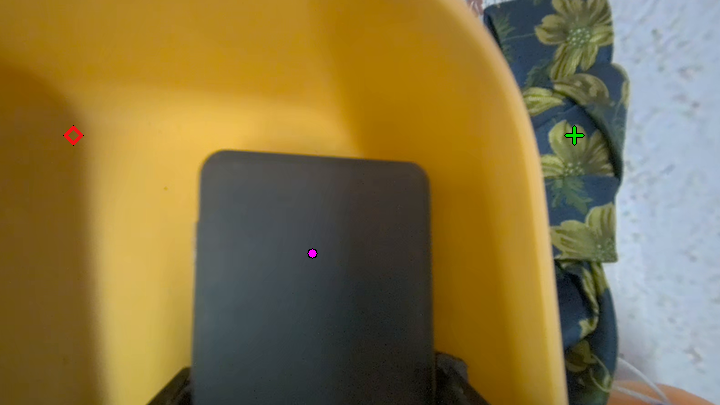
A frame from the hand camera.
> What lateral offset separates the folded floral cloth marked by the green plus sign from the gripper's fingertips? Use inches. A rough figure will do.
5 inches right
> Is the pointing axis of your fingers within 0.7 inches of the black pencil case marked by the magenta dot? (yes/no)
No
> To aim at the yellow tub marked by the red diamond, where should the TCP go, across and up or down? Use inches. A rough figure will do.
3 inches left, 3 inches up
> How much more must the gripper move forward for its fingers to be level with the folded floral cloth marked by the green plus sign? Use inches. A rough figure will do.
Approx. 3 inches
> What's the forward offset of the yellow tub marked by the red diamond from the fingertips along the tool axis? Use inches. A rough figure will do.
Approx. 1 inch
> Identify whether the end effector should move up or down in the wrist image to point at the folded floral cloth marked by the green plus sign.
Up
